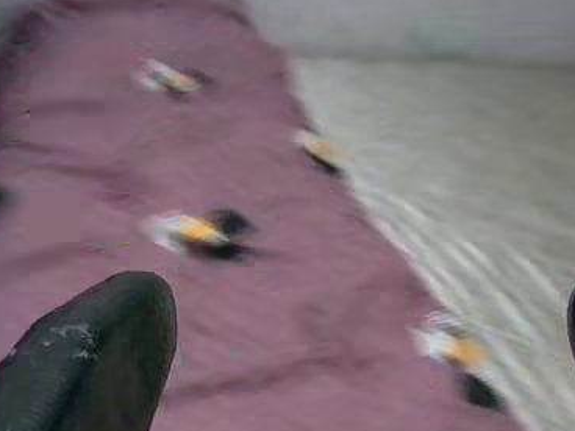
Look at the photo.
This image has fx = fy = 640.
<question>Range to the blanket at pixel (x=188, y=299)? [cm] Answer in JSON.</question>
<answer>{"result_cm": 67.1}</answer>
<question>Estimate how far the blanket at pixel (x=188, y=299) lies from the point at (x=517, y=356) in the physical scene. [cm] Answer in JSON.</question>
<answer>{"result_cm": 36.0}</answer>
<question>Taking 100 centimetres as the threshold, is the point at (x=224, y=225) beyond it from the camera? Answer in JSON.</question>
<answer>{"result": false}</answer>
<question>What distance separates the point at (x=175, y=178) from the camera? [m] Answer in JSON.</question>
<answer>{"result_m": 0.880}</answer>
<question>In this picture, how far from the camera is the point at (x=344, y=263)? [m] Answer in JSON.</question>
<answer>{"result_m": 0.744}</answer>
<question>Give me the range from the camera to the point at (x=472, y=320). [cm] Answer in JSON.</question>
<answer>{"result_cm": 71.3}</answer>
